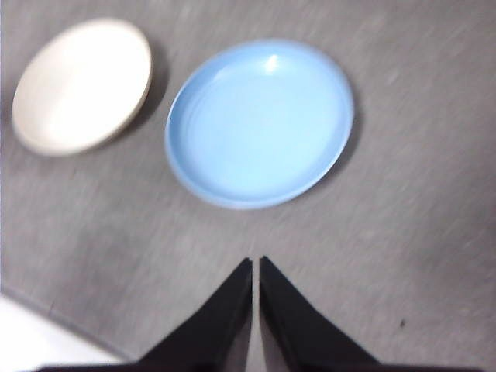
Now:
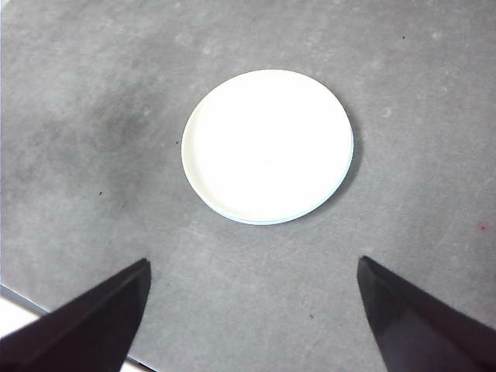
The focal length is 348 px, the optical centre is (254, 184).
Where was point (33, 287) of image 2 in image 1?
[8, 275]
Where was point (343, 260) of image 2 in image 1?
[340, 246]
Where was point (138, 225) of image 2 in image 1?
[116, 207]
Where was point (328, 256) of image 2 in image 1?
[323, 241]
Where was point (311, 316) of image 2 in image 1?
hidden
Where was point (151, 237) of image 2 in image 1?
[130, 221]
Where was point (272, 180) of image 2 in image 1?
[261, 156]
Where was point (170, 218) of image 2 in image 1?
[150, 200]
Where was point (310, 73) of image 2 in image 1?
[305, 30]
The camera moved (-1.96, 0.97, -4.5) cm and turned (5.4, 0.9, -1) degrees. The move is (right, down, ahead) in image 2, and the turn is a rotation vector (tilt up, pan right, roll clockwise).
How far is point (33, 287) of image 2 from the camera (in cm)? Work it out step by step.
In image 1: (8, 275)
Lens distortion: small
Corrected for the turn = (8, 275) rotated by (-5.4, -0.9, 1) degrees = (-10, 308)
Parallax in x = -10 − 33 = -43 px
Pixels from centre = -10 − 254 = -264 px
Depth = (focal length × move right − pixels from centre × move ahead) / parallax = (348 × (-1.96) − (-264) × (-4.5)) / (-43) = (-682.08 − 1188) / (-43) = -1870.08 / (-43) = 43.5 cm
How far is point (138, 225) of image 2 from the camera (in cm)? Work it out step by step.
In image 1: (116, 207)
Lens distortion: small
Corrected for the turn = (116, 207) rotated by (-5.4, -0.9, 1) degrees = (107, 238)
Parallax in x = 107 − 138 = -31 px
Pixels from centre = 107 − 254 = -147 px
Depth = (focal length × move right − pixels from centre × move ahead) / parallax = (348 × (-1.96) − (-147) × (-4.5)) / (-31) = (-682.08 − 661.5) / (-31) = -1343.58 / (-31) = 43.3 cm
